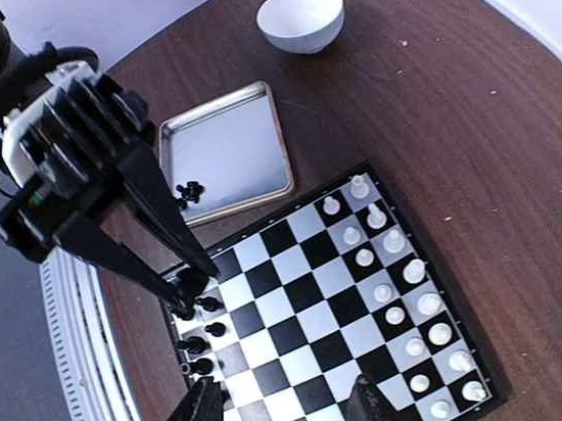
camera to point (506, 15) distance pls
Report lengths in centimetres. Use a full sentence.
From where the picture was taken, point (506, 15) is about 38.4 centimetres away.
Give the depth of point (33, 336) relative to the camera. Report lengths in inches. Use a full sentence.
Measured from the camera, point (33, 336) is 17.0 inches away.
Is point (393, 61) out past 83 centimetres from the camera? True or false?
false
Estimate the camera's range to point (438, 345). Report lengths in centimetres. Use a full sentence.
Along the camera's viewing axis, point (438, 345) is 27.3 centimetres out.
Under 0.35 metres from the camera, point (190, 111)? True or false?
false
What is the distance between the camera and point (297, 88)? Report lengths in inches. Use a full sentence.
From where the picture was taken, point (297, 88) is about 17.3 inches away.
